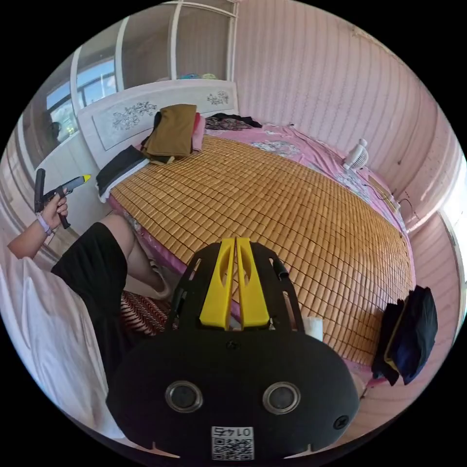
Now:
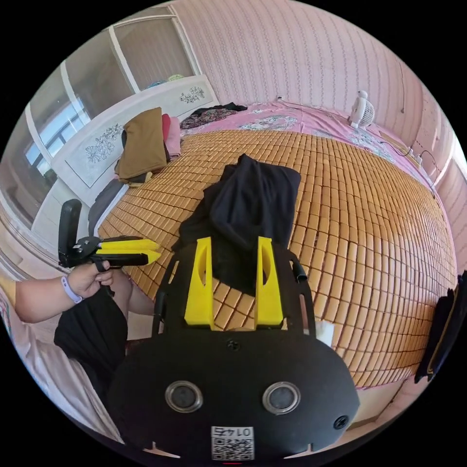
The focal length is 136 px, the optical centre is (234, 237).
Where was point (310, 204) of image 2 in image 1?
[289, 213]
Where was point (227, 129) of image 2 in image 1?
[242, 142]
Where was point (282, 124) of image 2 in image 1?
[286, 151]
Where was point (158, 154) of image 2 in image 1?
[185, 145]
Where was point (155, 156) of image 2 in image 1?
[182, 146]
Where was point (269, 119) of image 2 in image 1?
[277, 143]
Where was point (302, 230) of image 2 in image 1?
[280, 226]
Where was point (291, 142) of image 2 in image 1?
[288, 168]
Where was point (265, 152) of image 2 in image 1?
[267, 171]
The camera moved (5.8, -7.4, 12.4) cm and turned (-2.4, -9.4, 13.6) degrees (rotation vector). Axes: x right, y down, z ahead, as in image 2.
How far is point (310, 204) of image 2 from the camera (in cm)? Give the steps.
In image 1: (289, 213)
Lens distortion: too large to triangulate
Depth ≈ 26.2 cm
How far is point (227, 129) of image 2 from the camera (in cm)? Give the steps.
In image 1: (242, 142)
Lens distortion: too large to triangulate
Depth ≈ 59.7 cm
